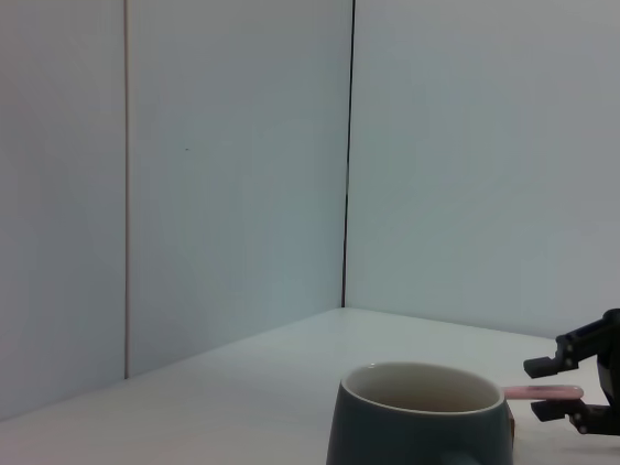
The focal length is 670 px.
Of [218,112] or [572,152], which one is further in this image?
[572,152]

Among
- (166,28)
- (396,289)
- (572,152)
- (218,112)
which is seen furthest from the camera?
(396,289)

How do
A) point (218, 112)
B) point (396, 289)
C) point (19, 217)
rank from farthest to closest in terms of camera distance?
1. point (396, 289)
2. point (218, 112)
3. point (19, 217)

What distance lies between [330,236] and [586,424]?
0.477 metres

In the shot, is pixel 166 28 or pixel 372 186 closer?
pixel 166 28

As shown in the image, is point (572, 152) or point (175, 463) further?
point (572, 152)

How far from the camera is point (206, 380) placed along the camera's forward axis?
61.1 centimetres

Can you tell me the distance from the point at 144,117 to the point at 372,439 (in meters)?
0.396

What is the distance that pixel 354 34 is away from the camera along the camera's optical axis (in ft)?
2.998

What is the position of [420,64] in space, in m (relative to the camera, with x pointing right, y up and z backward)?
(0.142, 0.217, -0.872)

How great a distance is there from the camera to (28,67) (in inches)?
19.51

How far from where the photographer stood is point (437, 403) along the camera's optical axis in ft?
1.175

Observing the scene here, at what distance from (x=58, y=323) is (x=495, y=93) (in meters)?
0.571

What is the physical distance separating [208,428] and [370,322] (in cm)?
39.3

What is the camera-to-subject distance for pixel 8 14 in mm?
479

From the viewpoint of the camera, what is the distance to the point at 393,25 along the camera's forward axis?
88.6 cm

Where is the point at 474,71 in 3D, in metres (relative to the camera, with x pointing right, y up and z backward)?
(0.202, 0.200, -0.839)

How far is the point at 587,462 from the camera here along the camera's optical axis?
471 millimetres

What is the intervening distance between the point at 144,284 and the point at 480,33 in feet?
1.679

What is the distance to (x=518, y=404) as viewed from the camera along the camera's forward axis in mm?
578

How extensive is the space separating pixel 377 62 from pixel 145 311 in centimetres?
47.7

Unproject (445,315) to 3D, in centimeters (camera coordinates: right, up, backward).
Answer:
(17.7, -10.9, -88.3)

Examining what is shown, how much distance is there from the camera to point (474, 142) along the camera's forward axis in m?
0.847
